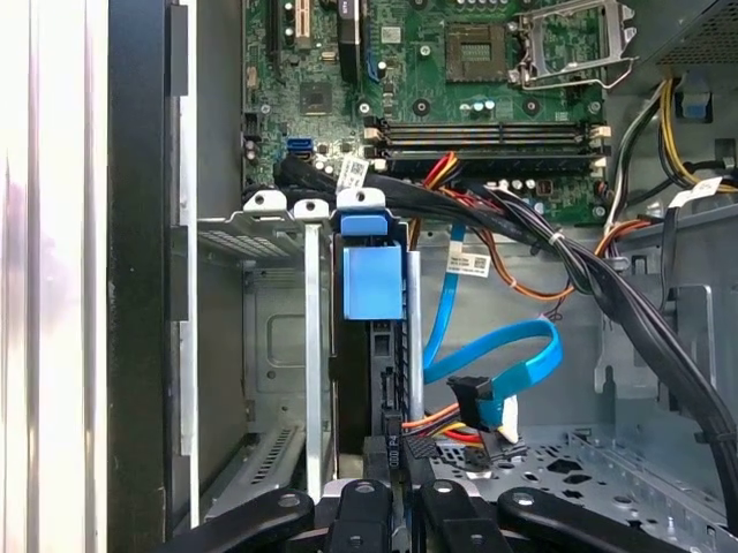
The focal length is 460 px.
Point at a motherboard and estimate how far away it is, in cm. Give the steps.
Pixel: (393, 83)
Opposite edges: (243, 112), (603, 112)
Apparent size = 603 − 243 = 360 px
Physical size ≈ 24.5 cm
Distance from the camera = focal length × physical size / apparent size = 460 × 24.5 / 360 = 31.3 cm
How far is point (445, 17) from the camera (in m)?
0.314
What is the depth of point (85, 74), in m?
0.326
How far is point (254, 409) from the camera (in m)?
0.313
